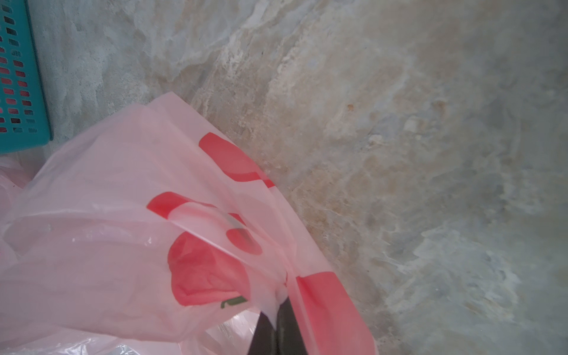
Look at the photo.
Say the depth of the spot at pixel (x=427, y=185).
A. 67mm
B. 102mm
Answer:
B. 102mm
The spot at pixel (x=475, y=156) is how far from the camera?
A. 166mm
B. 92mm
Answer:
B. 92mm
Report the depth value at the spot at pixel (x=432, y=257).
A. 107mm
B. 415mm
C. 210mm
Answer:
A. 107mm
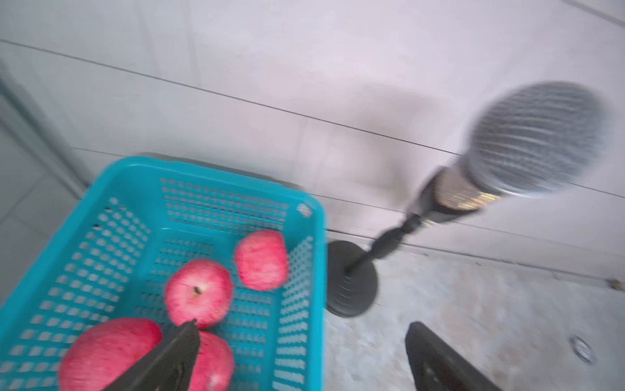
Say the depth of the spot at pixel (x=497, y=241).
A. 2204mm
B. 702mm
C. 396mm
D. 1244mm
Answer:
C. 396mm
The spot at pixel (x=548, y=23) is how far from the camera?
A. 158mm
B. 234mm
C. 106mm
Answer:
A. 158mm
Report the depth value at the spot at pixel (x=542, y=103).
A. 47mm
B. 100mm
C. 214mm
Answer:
B. 100mm
